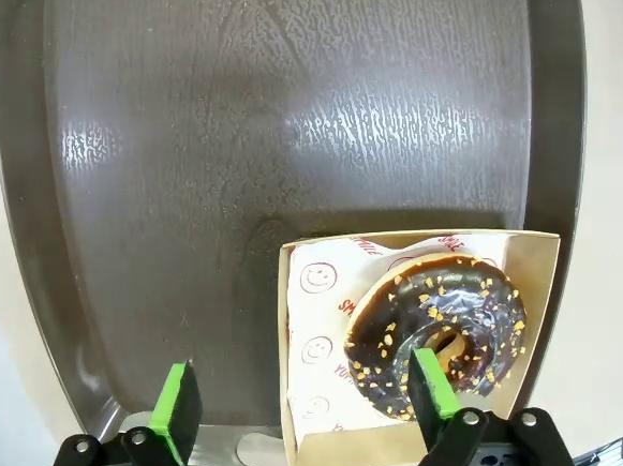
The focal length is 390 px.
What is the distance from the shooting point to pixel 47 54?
0.501ft

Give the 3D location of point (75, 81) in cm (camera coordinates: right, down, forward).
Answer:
(-11.8, -7.7, 16.0)

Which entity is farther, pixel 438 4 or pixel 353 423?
pixel 353 423

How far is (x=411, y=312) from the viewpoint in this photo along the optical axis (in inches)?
6.55

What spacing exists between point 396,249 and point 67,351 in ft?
0.64

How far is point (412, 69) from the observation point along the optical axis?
0.17 meters

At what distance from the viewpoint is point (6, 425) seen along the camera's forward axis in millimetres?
236

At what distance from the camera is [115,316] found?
0.20 metres

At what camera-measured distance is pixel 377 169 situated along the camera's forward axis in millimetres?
180

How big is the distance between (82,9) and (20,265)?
0.14m

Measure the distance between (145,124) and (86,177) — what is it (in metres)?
0.04

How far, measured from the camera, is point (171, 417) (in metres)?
0.09

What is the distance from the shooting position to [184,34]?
0.16 meters

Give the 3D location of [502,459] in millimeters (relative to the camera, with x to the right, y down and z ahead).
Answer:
(53, 62, 85)

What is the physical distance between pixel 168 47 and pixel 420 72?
11.8 cm

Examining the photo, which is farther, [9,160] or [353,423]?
[353,423]

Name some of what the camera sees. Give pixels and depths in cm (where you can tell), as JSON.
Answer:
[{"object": "paper-lined cardboard box", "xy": [531, 272], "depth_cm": 17.1}, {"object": "chocolate donut", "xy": [436, 341]}]
